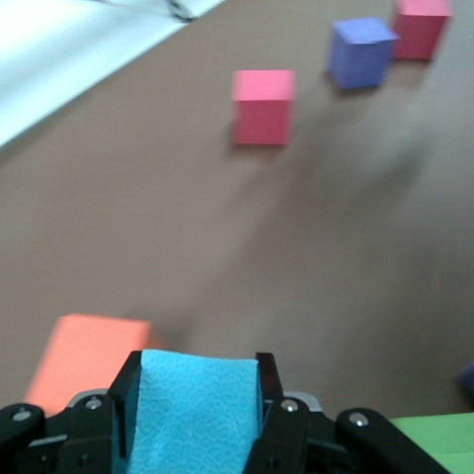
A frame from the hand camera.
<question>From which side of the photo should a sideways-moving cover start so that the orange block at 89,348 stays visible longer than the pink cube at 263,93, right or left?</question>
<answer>right</answer>
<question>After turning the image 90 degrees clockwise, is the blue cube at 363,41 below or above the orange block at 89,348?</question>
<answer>below</answer>
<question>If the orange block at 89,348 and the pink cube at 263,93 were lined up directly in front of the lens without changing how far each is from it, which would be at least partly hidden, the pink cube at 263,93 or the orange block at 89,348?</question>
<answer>the pink cube</answer>
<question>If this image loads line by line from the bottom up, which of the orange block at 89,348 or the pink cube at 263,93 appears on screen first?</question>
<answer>the orange block</answer>
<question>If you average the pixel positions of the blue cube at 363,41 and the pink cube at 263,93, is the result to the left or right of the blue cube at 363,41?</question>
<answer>left</answer>
